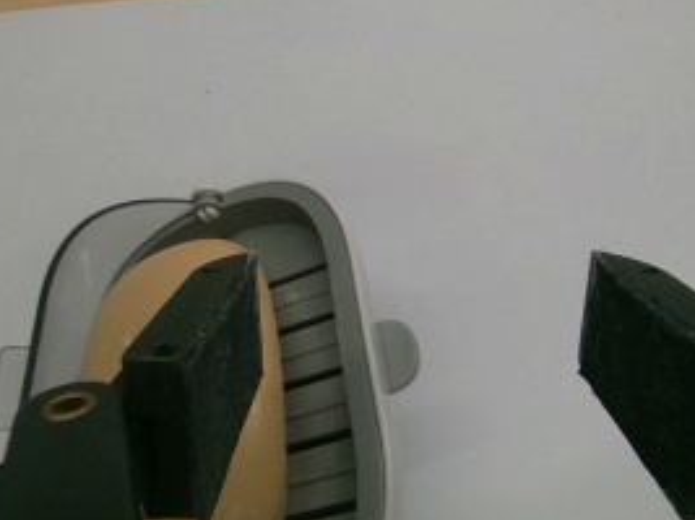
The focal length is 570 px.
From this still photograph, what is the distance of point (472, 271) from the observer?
225 millimetres

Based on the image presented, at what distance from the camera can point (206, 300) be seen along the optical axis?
0.270 ft

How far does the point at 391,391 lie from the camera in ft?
0.497

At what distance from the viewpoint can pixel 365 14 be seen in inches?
12.82

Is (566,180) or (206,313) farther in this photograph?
(566,180)

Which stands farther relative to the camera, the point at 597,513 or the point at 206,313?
the point at 597,513

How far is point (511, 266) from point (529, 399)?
0.186 ft

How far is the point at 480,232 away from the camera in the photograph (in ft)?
0.778

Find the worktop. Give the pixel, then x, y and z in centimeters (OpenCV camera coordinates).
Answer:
(589, 105), at (12.8, -8.2, 29.3)

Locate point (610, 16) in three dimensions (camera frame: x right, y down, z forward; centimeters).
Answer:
(16.5, -15.3, 34.7)

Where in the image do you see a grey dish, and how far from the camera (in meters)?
(350, 339), 0.150 meters

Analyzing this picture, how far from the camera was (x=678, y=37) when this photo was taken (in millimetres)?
340

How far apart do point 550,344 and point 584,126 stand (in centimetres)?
13.2

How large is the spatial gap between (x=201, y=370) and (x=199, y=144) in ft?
0.656

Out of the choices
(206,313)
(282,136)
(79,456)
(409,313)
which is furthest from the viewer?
(282,136)

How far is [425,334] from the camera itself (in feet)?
0.680

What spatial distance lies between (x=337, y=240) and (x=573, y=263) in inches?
4.67

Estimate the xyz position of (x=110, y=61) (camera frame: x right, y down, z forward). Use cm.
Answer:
(-11.8, -10.0, 28.3)

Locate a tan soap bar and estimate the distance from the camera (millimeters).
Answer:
(248,487), 130 millimeters

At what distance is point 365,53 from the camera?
0.995ft
